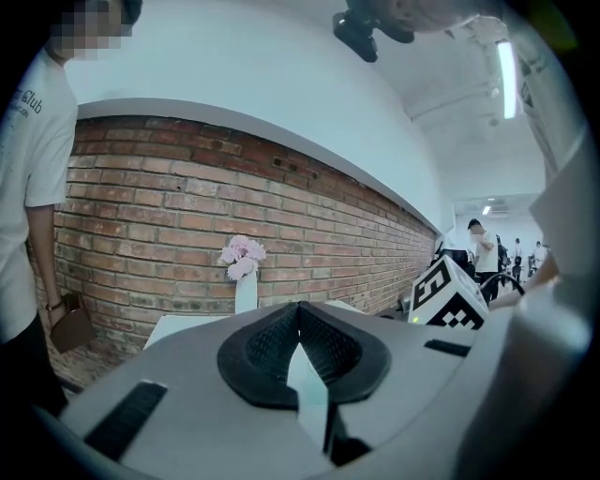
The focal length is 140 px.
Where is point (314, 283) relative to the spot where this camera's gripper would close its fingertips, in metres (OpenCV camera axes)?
(0.068, 0.172, 0.533)

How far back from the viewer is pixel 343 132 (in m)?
0.539

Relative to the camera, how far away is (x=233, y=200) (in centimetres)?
46.7

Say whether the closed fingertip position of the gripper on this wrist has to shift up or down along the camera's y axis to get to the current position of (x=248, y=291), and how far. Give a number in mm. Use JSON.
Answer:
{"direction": "down", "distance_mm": 123}

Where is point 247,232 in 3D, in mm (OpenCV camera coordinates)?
(-185, -13, 492)

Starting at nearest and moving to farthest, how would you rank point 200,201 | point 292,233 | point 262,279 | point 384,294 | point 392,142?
point 200,201
point 262,279
point 292,233
point 392,142
point 384,294

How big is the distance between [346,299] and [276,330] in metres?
0.804

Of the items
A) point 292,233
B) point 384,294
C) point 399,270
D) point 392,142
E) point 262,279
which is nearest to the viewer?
point 262,279

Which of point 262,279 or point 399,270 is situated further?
point 399,270

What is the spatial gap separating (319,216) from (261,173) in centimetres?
31.5

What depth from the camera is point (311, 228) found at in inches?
24.89

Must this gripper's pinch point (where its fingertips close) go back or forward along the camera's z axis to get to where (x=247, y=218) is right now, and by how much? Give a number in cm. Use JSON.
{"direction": "forward", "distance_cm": 38.3}

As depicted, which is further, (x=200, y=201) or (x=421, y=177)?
(x=421, y=177)

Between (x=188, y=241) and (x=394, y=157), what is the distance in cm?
124.9

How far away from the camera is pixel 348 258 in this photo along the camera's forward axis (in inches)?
29.79

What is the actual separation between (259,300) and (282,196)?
1.395 feet

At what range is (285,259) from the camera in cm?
57.0

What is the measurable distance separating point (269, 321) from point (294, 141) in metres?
0.567

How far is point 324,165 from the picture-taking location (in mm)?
665

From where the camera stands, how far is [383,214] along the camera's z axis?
0.952 metres

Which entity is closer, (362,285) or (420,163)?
(362,285)

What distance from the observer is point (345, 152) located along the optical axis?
54.3 centimetres

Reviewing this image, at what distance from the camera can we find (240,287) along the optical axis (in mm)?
411

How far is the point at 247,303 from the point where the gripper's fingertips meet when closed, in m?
0.389

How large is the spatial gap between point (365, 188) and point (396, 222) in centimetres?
50.6

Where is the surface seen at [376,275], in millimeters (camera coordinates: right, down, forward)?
(556, 282, 915)

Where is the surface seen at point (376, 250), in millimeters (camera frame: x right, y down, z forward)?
(540, 104, 905)
